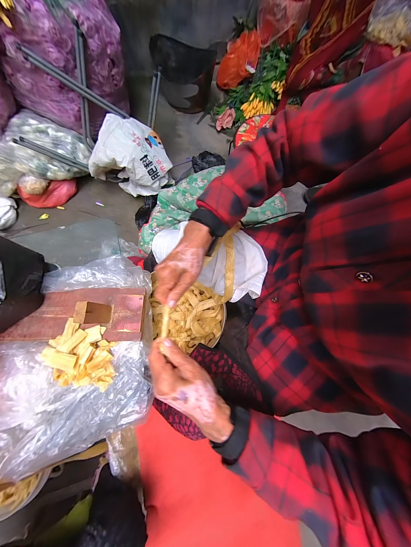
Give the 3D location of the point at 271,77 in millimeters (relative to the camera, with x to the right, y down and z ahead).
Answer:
(379, -1130, 1007)

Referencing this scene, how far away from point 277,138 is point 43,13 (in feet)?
3.435

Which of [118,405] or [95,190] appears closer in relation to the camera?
[118,405]

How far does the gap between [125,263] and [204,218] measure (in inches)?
10.64

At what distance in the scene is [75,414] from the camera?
354 millimetres

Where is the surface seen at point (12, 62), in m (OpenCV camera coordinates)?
(-0.764, -0.835, 0.693)

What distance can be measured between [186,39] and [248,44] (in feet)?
1.228

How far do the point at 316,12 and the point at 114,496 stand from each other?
7.274 ft

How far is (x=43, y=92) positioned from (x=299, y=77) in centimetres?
121.4

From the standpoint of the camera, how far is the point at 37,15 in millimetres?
613

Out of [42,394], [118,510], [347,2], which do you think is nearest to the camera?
[42,394]

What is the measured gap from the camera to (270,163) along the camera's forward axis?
26.6 cm

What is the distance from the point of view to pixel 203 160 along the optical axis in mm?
1001

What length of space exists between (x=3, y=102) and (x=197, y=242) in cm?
125.6

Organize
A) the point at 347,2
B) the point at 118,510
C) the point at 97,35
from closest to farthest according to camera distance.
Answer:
the point at 118,510
the point at 97,35
the point at 347,2

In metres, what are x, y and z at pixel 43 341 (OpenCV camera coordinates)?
(-0.353, 0.150, 0.382)

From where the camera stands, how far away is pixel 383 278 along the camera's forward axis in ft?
0.613

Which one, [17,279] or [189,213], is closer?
[17,279]

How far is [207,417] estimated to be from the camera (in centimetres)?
22.3

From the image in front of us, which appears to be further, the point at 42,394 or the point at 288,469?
the point at 42,394

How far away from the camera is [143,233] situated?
2.609 ft

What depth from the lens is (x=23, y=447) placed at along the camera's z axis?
32.6 centimetres

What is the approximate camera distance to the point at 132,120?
2.506 feet
